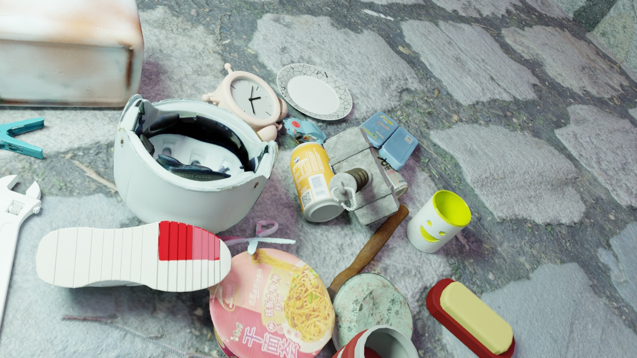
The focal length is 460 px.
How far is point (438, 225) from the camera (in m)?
0.849
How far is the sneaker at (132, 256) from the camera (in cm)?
62.2
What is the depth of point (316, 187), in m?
0.817
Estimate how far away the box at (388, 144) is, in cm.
101.5
